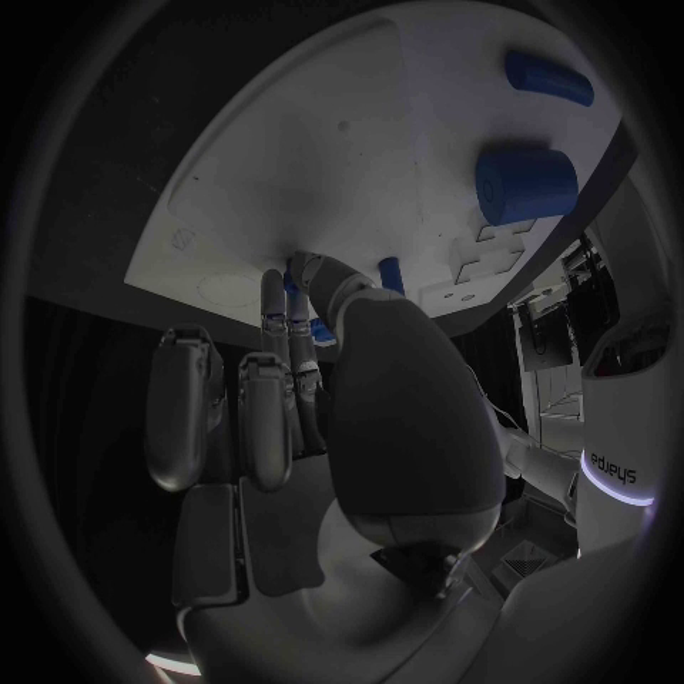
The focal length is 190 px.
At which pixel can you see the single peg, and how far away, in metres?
(388, 272), 0.134 metres

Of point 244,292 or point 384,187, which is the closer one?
point 384,187

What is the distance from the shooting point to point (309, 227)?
0.10 metres

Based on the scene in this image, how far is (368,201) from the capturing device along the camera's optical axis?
86 mm

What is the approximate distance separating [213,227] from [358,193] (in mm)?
74

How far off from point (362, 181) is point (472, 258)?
0.12 m

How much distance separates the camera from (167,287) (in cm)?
12.9

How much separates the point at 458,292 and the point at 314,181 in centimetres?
23.6

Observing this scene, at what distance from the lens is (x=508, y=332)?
42.00 inches

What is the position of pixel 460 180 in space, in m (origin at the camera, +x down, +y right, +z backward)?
(-0.079, 0.075, -0.087)

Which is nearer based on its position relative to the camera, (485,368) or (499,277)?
(499,277)

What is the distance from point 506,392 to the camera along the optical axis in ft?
3.38

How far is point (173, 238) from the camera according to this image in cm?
9.0

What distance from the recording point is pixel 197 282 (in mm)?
137

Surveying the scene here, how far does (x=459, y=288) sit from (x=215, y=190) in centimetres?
26.1

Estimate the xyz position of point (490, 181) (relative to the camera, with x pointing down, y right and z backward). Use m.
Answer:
(-0.066, 0.078, -0.066)

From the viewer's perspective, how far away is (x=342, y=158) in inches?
2.53

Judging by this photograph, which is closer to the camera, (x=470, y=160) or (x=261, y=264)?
(x=470, y=160)

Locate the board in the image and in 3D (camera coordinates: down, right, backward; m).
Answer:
[284, 158], at (-0.057, -0.021, -0.060)
